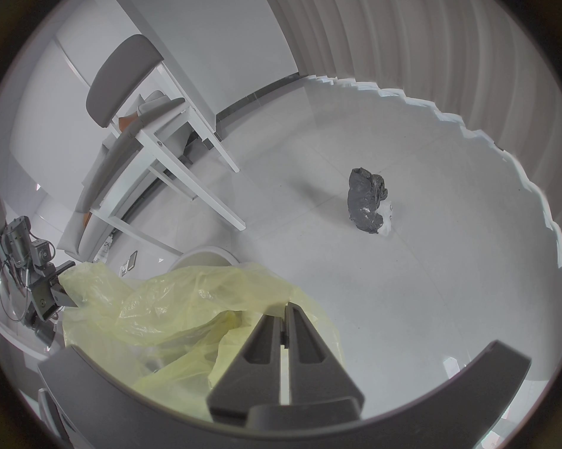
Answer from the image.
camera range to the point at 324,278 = 37 cm
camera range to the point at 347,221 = 42 cm
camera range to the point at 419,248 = 30 cm
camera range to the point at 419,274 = 28 cm
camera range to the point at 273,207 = 55 cm
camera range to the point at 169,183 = 69 cm
